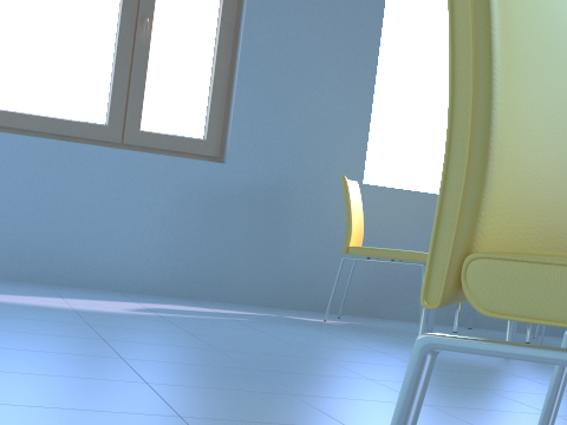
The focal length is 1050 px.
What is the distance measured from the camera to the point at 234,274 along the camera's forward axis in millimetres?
5418

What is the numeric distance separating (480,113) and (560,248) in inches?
9.6

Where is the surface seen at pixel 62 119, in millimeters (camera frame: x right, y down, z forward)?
(-1100, -459, 5209)

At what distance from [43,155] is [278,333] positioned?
69.6 inches

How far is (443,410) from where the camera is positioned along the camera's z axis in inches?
99.1

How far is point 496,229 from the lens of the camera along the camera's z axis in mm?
718

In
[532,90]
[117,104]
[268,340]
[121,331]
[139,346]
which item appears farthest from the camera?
[117,104]

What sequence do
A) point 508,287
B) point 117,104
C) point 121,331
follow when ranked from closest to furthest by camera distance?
1. point 508,287
2. point 121,331
3. point 117,104

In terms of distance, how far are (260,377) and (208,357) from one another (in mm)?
332

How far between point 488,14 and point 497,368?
124 inches

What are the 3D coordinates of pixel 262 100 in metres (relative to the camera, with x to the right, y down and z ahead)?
(-0.11, -0.58, 5.45)

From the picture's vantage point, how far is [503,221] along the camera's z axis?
733 mm

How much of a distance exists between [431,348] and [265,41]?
4.89 meters

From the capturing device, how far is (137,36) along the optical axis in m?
5.31

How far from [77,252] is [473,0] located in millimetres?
4659

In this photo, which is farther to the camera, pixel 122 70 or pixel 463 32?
pixel 122 70

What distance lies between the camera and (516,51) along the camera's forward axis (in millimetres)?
747

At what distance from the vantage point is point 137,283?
5.27m

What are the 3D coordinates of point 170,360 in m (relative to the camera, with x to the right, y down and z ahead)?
(-0.31, 0.40, 2.81)

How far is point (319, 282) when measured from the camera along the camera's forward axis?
5554mm

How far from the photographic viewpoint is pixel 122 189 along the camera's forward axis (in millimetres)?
5246

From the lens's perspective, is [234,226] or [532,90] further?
[234,226]

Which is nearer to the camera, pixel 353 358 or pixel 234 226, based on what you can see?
pixel 353 358
